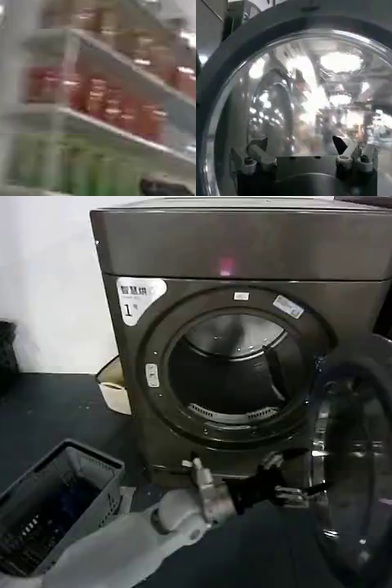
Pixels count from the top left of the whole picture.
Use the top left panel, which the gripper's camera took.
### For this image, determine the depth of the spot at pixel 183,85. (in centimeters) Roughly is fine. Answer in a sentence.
Relative to the camera, the spot at pixel 183,85 sits at a depth of 263 centimeters.

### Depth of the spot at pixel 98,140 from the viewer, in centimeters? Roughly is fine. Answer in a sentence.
The distance from the camera to the spot at pixel 98,140 is 206 centimeters.

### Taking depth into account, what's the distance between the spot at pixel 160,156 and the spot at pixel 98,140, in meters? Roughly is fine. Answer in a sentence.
The real-world distance between the spot at pixel 160,156 and the spot at pixel 98,140 is approximately 0.47 meters.

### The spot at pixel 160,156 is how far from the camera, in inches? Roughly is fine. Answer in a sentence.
The distance from the camera to the spot at pixel 160,156 is 94 inches.

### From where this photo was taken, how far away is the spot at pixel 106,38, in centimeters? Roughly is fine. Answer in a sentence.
In camera coordinates, the spot at pixel 106,38 has a depth of 205 centimeters.

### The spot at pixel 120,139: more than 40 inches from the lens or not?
Yes

